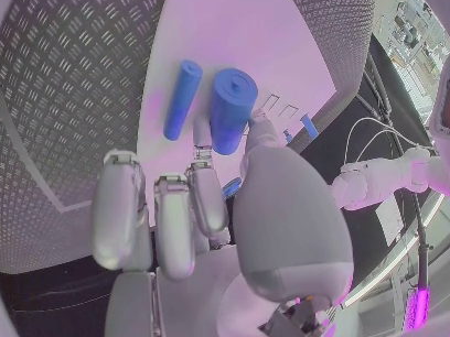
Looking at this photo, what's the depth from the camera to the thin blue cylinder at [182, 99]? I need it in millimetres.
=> 87 millimetres.
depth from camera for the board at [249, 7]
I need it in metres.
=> Estimated at 0.08 metres.
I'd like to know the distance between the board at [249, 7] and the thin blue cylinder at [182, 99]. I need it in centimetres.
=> ~7 centimetres
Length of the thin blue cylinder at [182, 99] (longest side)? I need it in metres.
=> Somewhere around 0.05 metres.
